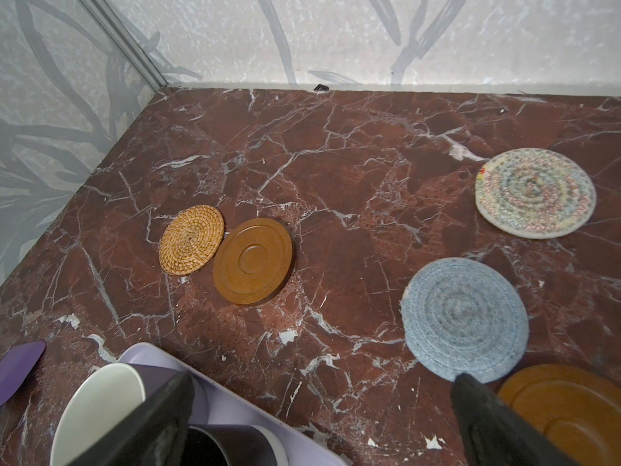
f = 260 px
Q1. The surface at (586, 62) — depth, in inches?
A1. 12.5

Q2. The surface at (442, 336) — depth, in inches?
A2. 9.3

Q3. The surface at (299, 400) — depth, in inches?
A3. 10.1

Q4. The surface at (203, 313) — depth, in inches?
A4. 13.0

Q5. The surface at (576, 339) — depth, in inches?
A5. 8.4

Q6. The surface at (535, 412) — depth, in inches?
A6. 7.6

